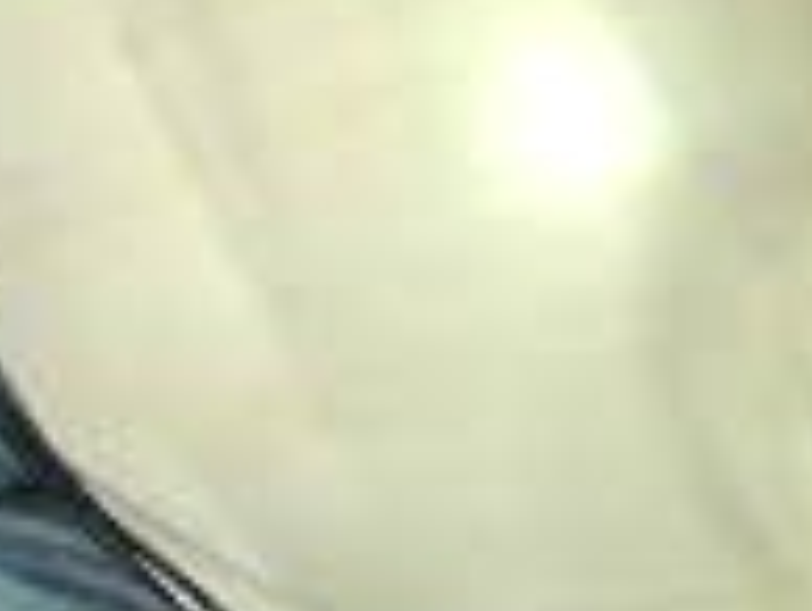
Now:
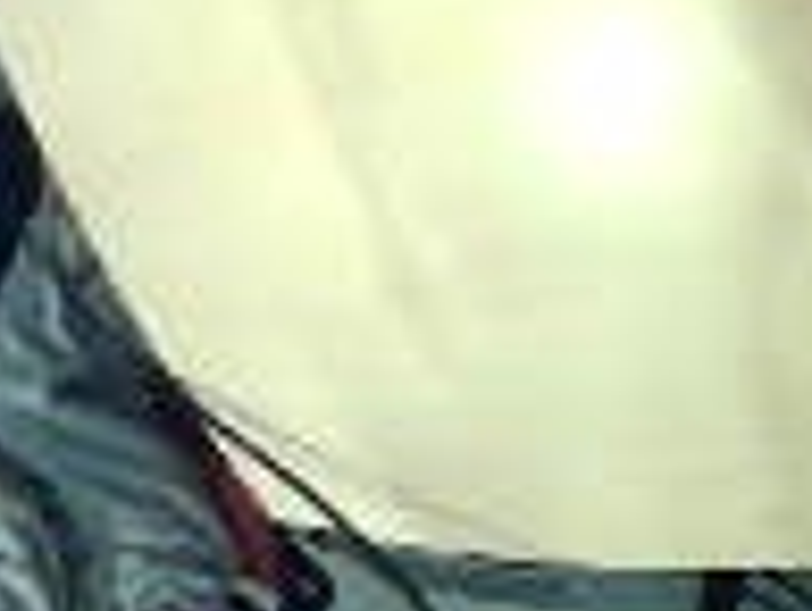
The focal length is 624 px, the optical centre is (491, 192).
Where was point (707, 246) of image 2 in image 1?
[634, 339]
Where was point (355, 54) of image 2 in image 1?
[208, 115]
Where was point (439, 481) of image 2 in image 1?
[357, 585]
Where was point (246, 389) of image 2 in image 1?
[146, 481]
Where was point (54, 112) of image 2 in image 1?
out of view
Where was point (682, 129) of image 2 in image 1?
[594, 199]
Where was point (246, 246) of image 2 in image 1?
[122, 332]
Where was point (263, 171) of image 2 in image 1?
[128, 250]
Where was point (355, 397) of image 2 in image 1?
[256, 497]
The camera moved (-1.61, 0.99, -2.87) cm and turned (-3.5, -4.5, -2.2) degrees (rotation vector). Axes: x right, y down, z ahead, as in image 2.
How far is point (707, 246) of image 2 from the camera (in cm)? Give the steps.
Match in image 1: (634, 339)
Lens distortion: small
With the camera's turn undone = (634, 339) rotated by (3.5, 4.5, 2.2) degrees = (679, 308)
Shift in y = 308 - 246 = 62 px
Pixels from centre = 308 - 192 = 116 px
Depth = (focal length · move down - pixels from centre · move ahead) / shift = (624 · 0.99 - 116 · (-2.87)) / 62 = (617.76 - (-332.92)) / 62 = 950.68 / 62 = 15.3 cm
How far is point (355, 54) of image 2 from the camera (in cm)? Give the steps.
Match in image 1: (208, 115)
Lens distortion: too large to triangulate
Depth by eye ≈ 16.9 cm
